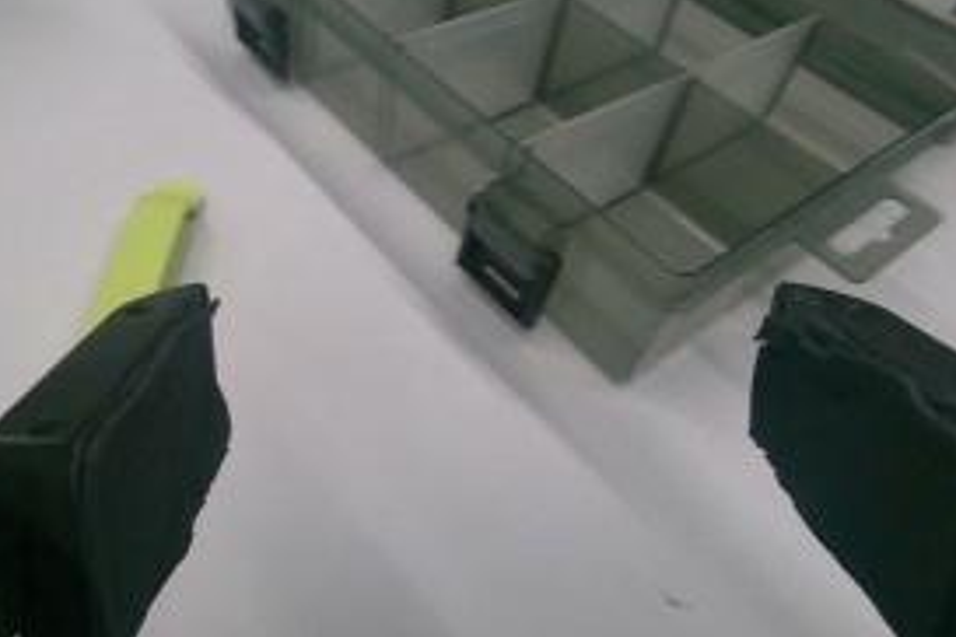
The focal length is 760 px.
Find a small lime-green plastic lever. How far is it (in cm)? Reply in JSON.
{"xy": [155, 232], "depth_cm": 18.5}
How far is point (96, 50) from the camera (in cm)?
25.0
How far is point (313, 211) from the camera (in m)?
0.212
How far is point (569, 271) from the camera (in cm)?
17.4
